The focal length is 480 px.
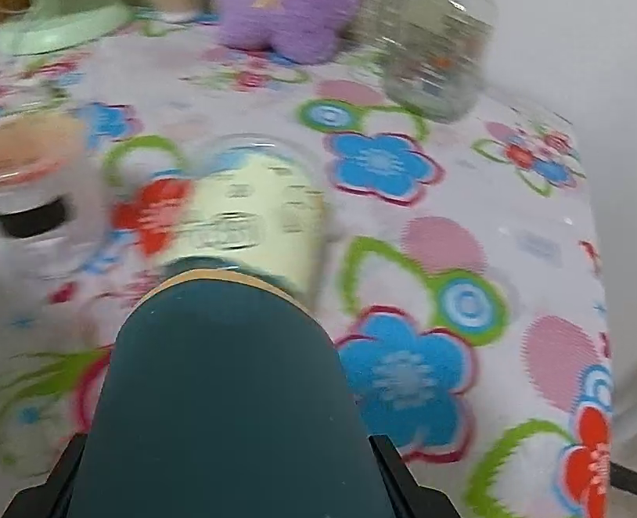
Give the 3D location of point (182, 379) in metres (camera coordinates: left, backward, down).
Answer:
(0.026, -0.088, 0.023)

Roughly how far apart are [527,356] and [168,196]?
0.23 m

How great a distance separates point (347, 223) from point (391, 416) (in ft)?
0.41

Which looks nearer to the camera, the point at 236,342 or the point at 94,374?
the point at 236,342

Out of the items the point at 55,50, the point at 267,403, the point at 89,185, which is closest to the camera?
the point at 267,403

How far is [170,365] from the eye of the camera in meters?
0.09

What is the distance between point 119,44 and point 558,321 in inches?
18.80

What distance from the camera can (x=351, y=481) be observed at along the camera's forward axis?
78 mm

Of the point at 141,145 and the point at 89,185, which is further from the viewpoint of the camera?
the point at 141,145

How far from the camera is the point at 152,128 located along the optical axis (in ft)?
1.11

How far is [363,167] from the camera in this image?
0.34 meters

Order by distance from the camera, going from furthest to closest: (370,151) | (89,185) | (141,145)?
(370,151) > (141,145) > (89,185)

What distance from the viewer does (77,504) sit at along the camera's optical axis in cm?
6.8

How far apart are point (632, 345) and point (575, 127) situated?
37.5 centimetres

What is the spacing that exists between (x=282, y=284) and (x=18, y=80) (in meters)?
0.39

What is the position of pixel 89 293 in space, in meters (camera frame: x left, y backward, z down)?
(0.117, -0.228, 0.016)

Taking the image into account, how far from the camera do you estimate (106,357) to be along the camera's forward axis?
8.06 inches

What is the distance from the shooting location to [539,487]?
0.19m

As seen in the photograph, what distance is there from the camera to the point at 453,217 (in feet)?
1.03

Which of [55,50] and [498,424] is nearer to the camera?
[498,424]

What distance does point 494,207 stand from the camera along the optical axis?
13.03 inches

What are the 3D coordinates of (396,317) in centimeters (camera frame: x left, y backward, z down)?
(-4.1, -24.8, 2.9)

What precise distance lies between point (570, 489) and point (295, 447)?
0.628 ft
